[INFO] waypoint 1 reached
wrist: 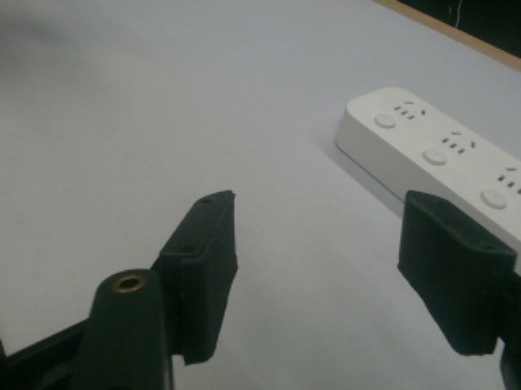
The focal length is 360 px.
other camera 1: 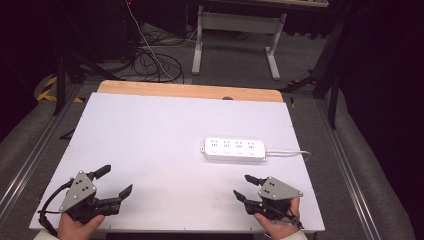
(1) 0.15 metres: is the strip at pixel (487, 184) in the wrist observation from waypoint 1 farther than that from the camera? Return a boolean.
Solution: true
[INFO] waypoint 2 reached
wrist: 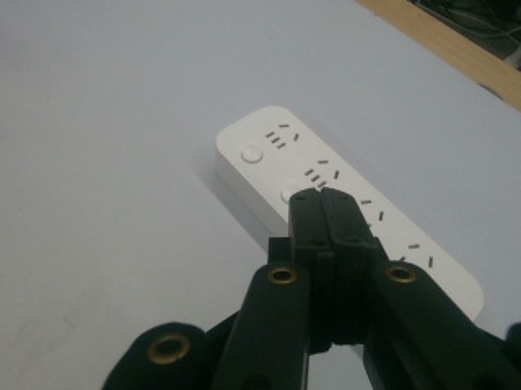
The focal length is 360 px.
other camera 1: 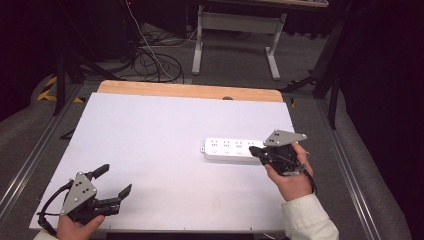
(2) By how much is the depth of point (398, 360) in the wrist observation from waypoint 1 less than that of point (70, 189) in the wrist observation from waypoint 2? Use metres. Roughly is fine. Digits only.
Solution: 0.10
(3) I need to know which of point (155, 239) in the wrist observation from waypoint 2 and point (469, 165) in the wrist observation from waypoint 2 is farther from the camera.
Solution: point (469, 165) in the wrist observation from waypoint 2
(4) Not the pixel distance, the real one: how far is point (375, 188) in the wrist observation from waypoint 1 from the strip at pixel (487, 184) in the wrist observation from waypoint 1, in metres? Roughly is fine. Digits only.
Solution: 0.07
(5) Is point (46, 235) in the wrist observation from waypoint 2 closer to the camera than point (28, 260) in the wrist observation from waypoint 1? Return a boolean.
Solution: false
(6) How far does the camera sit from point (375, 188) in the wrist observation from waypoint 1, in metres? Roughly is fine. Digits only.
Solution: 0.24
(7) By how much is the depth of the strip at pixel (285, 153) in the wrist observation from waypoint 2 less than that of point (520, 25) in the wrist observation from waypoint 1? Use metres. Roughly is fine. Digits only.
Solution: 1.16
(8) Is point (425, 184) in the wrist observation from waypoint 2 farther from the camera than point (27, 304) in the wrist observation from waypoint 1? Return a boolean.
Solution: true
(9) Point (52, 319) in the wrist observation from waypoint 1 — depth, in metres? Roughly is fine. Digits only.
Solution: 0.16
